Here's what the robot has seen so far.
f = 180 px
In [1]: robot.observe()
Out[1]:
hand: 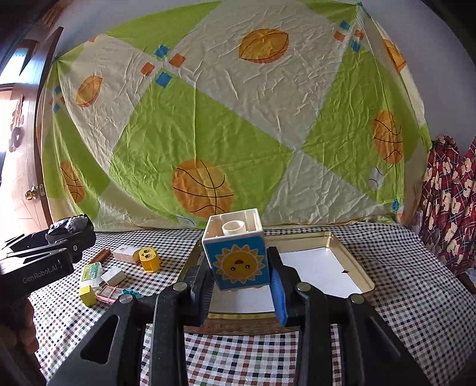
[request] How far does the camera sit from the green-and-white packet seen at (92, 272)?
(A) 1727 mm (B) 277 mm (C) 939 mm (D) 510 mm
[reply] B
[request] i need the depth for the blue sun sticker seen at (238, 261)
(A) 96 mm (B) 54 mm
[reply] A
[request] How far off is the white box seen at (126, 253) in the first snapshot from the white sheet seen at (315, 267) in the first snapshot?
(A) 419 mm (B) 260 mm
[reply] A
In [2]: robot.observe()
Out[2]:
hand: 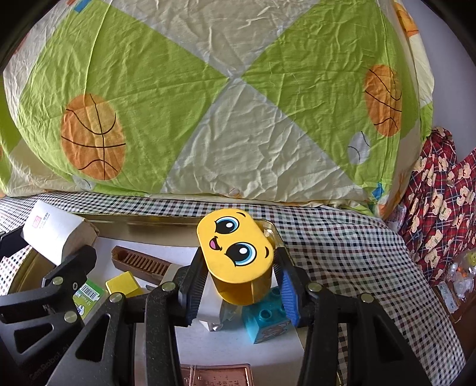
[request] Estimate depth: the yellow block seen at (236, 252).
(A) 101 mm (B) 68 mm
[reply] A
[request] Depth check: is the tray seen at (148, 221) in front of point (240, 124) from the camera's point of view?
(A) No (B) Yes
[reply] B
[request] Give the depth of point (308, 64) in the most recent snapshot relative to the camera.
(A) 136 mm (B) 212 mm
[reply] B
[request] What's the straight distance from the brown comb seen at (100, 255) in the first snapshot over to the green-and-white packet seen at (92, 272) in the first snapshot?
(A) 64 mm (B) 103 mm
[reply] B
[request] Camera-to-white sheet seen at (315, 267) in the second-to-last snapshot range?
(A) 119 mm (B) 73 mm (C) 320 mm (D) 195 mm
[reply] C
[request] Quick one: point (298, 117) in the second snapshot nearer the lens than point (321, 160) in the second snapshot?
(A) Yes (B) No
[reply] A
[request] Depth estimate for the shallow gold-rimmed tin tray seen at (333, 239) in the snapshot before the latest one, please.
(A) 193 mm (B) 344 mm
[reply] B
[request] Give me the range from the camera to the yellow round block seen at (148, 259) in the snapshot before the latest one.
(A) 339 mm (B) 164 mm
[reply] A
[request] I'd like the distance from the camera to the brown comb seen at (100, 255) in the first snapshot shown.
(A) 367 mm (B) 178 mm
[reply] A
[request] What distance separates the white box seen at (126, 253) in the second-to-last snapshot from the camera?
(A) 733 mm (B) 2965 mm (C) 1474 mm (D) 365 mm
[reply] D
